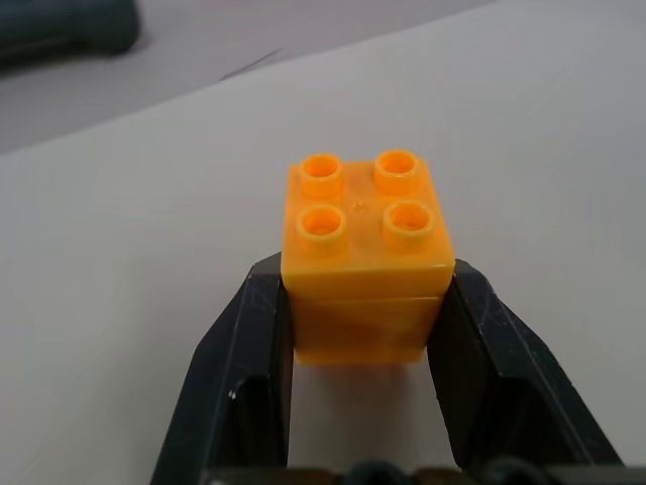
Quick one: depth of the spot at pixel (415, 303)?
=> ~7.7 cm.
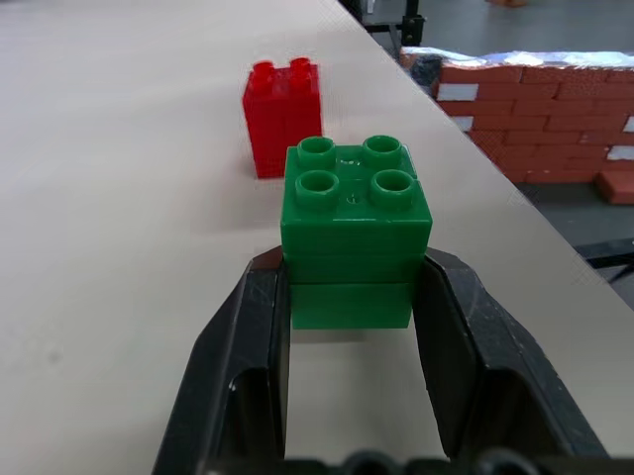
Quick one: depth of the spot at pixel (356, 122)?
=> ~20.0 cm.
